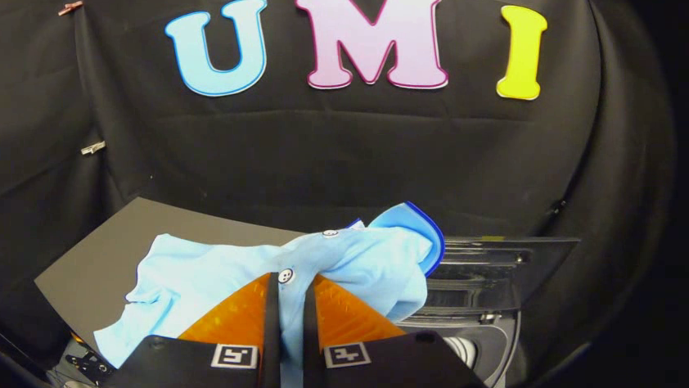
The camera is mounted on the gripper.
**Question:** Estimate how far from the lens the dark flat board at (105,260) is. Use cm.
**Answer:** about 30.8 centimetres

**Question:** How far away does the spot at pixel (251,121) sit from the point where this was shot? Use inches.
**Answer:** about 28.1 inches

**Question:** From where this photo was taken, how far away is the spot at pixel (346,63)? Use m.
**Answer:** about 0.595 metres

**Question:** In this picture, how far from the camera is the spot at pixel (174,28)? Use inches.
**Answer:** about 20.0 inches

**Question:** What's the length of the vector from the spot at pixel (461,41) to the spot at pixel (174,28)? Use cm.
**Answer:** about 83.7 centimetres

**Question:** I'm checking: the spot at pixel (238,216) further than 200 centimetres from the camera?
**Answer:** no

